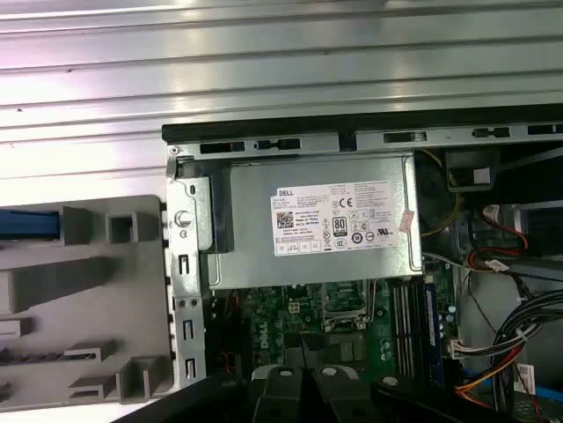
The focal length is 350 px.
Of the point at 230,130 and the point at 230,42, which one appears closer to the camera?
the point at 230,130

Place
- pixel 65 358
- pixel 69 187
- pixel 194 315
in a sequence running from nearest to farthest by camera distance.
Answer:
pixel 194 315, pixel 65 358, pixel 69 187

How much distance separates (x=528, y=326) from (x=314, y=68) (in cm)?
32.9

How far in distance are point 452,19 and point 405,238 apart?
1.041ft

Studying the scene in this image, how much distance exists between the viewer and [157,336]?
0.364m

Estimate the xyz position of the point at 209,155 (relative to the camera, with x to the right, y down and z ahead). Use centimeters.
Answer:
(-4.2, -3.6, 21.1)

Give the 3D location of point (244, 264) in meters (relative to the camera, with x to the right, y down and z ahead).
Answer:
(-0.022, 0.031, 0.218)

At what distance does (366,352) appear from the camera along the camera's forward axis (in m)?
0.356

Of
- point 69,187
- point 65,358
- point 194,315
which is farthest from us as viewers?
point 69,187

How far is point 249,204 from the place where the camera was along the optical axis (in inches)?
8.62

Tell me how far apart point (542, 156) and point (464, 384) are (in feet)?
0.723

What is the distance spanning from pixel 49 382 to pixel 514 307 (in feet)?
1.648

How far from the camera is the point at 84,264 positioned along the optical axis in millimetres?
325

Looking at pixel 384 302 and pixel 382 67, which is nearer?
pixel 384 302

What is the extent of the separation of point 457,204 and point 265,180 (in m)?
0.201

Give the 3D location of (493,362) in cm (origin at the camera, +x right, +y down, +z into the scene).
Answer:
(19.7, 13.5, 31.6)

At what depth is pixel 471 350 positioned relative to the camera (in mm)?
327

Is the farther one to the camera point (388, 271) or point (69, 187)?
point (69, 187)

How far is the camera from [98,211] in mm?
367

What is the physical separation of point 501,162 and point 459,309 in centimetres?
15.7

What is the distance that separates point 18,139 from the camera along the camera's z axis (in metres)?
0.376

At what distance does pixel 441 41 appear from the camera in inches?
15.47

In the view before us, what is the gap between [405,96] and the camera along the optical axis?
0.389 metres
